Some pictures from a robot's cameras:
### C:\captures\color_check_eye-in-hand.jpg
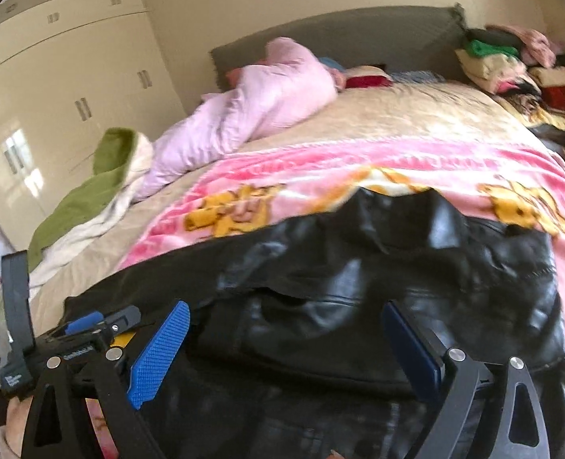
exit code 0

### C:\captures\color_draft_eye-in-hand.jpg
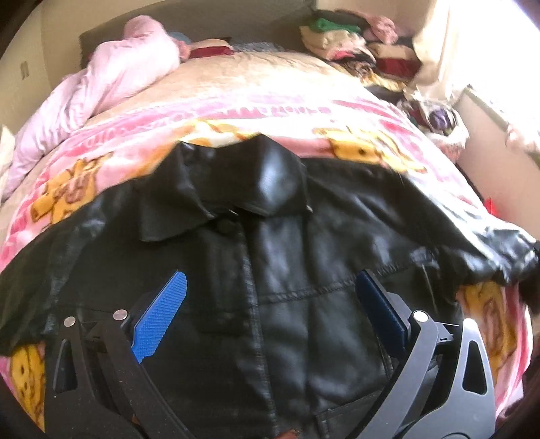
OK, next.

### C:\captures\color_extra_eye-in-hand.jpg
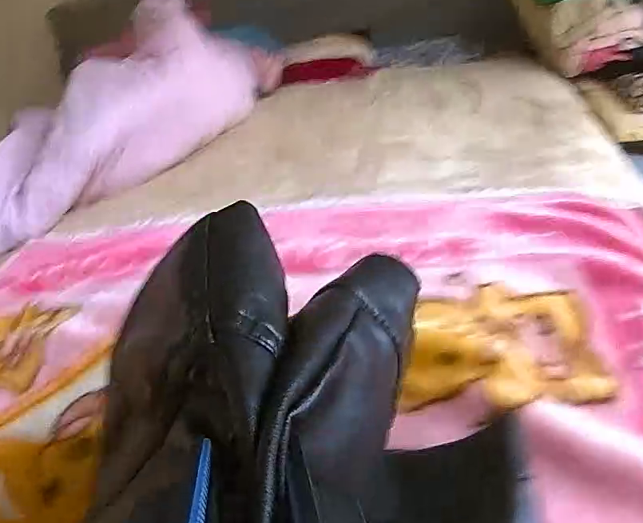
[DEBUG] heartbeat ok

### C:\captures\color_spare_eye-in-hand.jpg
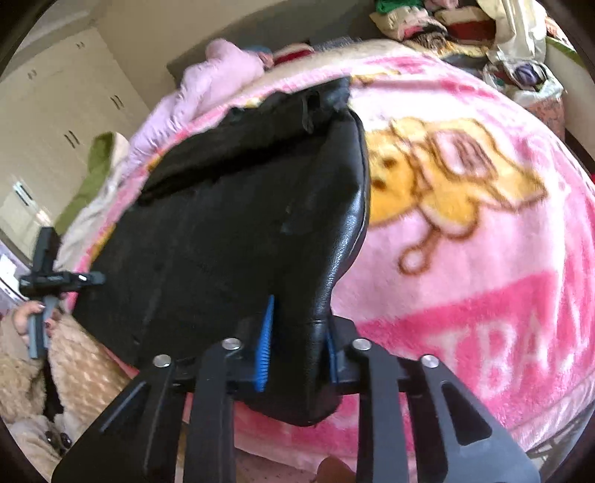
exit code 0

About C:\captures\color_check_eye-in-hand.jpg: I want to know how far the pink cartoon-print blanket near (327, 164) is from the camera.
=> From where the picture was taken, the pink cartoon-print blanket near (327, 164) is about 20.8 in away.
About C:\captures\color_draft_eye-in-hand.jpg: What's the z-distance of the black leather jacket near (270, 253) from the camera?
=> The black leather jacket near (270, 253) appears at a camera distance of 7.6 in.
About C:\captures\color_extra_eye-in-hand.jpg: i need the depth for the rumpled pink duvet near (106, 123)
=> Relative to the camera, the rumpled pink duvet near (106, 123) sits at a depth of 35.8 in.
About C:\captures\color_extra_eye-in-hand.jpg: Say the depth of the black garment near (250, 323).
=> The camera sees the black garment near (250, 323) at a depth of 5.2 in.
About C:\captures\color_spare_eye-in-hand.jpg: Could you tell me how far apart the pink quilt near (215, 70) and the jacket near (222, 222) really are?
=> The 3D distance between the pink quilt near (215, 70) and the jacket near (222, 222) comes to 43.1 in.
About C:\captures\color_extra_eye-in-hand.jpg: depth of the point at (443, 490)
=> The distance between the camera and the point at (443, 490) comes out to 10.2 in.
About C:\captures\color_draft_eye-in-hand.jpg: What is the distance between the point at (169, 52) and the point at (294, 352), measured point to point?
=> Taking depth into account, the point at (169, 52) and the point at (294, 352) are 43.4 in apart.
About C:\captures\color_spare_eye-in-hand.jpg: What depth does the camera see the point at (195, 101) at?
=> The estimated depth of the point at (195, 101) from the camera is 33.8 in.
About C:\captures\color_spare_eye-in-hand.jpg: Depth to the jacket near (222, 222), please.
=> The distance from the camera to the jacket near (222, 222) is 8.2 in.
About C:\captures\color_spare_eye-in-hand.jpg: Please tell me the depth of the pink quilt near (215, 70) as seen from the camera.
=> The distance from the camera to the pink quilt near (215, 70) is 33.0 in.
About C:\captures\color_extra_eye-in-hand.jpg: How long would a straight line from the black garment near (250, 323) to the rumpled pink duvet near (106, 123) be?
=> The distance separating the black garment near (250, 323) and the rumpled pink duvet near (106, 123) is roughly 36.7 in.
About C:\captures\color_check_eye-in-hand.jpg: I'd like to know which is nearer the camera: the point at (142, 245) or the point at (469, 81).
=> In the comparison between the point at (142, 245) and the point at (469, 81), the closer to the camera is the point at (142, 245).
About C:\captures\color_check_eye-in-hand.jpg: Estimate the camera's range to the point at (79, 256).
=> The distance between the lens and the point at (79, 256) is 24.8 in.
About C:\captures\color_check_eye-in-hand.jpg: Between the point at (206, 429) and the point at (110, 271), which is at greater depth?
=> Checking the point at (206, 429) against the point at (110, 271), the farther from the camera turns out to be the point at (110, 271).
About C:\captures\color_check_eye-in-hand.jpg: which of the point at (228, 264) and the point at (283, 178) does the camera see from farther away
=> Of the point at (228, 264) and the point at (283, 178), the more remote from the camera is the point at (283, 178).
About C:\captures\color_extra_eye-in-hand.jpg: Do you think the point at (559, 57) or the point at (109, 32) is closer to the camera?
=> Between the point at (559, 57) and the point at (109, 32), the one more in the foreground is the point at (559, 57).
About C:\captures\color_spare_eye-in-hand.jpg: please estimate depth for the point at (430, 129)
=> From where the picture was taken, the point at (430, 129) is about 7.7 in away.
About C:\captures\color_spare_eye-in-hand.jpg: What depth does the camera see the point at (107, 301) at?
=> Looking through the camera, the point at (107, 301) is about 8.8 in away.
